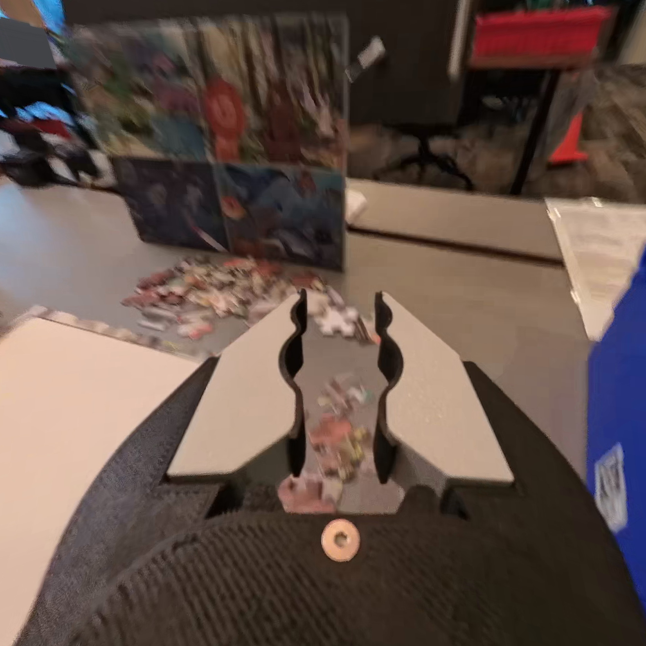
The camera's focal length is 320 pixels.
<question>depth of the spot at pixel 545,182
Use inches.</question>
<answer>81.1 inches</answer>
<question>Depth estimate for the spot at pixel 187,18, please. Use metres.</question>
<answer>0.326 metres</answer>
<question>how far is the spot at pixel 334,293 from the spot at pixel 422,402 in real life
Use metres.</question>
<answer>0.268 metres</answer>
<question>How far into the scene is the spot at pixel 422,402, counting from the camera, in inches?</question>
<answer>3.1 inches</answer>
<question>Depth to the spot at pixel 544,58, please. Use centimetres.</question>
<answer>106.4 centimetres</answer>
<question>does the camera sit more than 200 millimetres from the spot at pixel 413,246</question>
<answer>Yep</answer>
